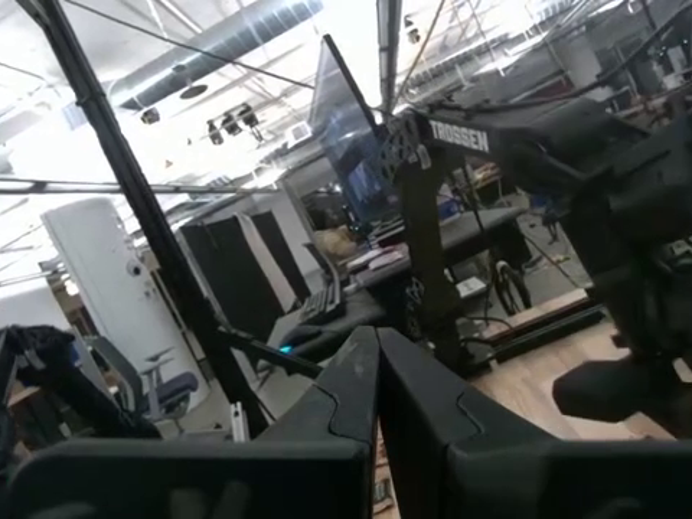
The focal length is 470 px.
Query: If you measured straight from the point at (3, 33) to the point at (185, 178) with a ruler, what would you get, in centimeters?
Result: Roughly 191.1 cm
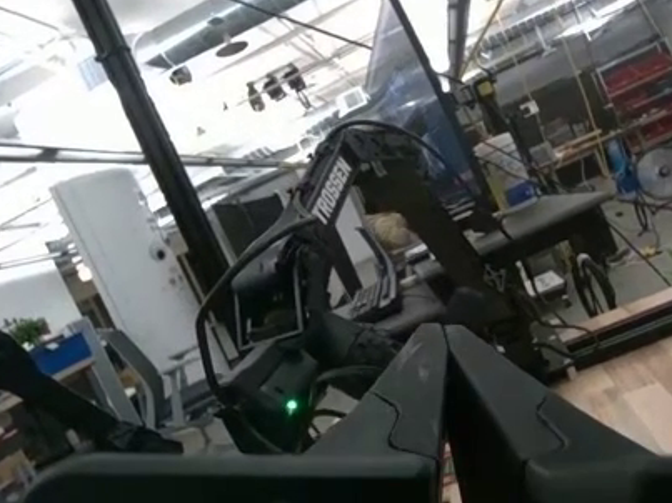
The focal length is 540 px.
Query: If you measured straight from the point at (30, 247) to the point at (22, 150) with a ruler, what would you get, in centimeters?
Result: Roughly 88.5 cm
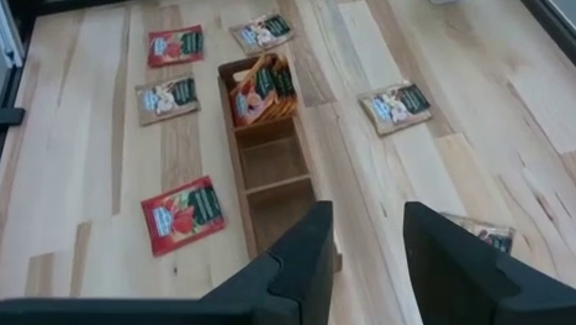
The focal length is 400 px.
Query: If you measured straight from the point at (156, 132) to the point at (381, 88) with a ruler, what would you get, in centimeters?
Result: Roughly 28.2 cm
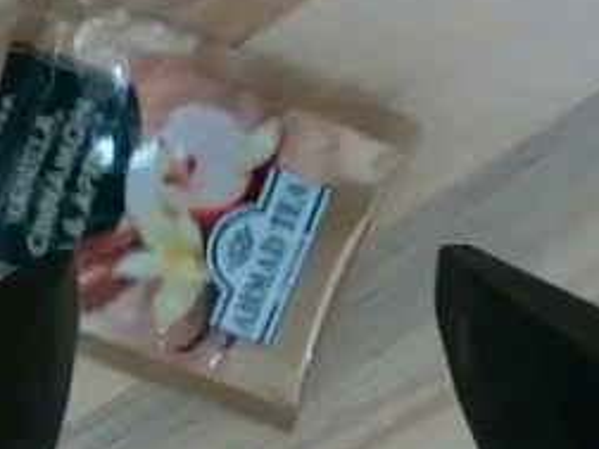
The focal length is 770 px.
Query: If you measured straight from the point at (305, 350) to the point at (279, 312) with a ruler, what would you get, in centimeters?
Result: Roughly 1.0 cm
